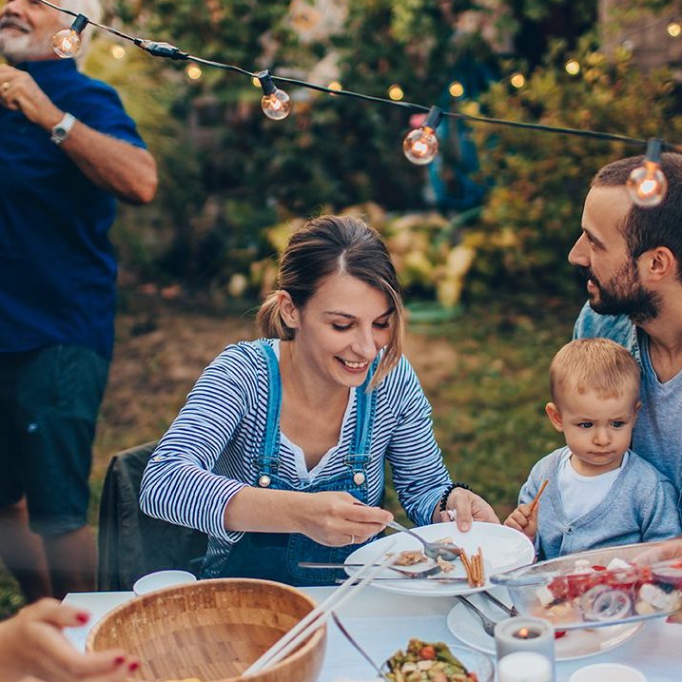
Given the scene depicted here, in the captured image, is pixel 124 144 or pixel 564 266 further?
pixel 564 266

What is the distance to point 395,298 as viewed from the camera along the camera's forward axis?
6.91 feet

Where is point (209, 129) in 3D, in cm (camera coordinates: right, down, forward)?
(-86, -138, 673)

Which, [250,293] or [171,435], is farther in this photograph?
[250,293]

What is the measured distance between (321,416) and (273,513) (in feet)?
1.13

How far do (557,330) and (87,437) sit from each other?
10.9 ft

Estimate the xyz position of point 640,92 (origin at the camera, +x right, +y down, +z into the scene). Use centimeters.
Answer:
(163, -135, 555)

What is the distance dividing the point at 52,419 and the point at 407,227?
3777mm

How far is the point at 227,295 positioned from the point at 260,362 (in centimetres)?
427

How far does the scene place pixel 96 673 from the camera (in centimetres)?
111

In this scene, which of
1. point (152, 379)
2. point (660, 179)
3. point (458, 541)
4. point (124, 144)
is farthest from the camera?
point (152, 379)

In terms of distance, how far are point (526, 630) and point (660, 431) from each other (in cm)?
93

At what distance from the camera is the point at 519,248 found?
5.95m

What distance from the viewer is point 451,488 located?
2.20m

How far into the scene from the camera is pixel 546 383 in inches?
197

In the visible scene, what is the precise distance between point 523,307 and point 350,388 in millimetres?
3946

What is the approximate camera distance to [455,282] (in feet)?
19.7

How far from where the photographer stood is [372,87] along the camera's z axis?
20.7ft

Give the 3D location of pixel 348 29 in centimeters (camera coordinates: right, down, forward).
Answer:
(5, -191, 628)

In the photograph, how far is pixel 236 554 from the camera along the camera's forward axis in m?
2.10

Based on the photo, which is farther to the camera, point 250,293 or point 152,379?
point 250,293

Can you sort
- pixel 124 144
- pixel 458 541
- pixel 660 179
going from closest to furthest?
1. pixel 660 179
2. pixel 458 541
3. pixel 124 144

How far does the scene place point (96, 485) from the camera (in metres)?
4.30
